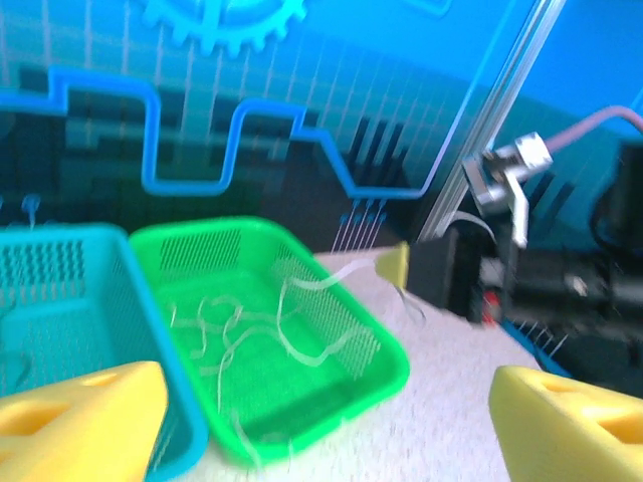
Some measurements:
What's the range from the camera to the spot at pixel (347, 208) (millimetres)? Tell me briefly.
Looks like 795 millimetres.

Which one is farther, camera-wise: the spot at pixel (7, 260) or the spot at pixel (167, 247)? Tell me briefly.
The spot at pixel (167, 247), by depth.

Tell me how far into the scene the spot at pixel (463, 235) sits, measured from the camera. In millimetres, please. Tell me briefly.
Close to 276 millimetres.

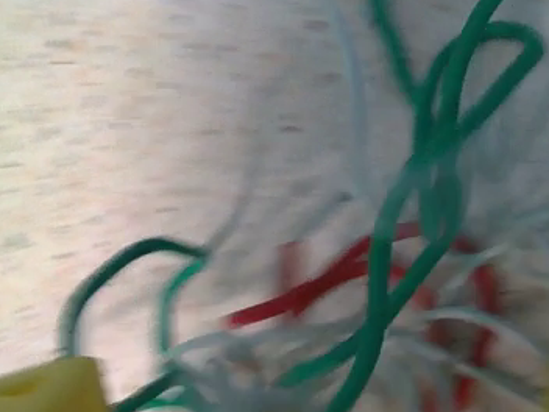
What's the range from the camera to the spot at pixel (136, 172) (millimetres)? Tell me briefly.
Looks like 156 millimetres.

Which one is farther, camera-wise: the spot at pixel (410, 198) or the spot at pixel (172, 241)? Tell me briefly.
The spot at pixel (172, 241), by depth.

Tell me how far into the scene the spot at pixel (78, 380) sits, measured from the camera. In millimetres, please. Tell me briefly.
Close to 90 millimetres.

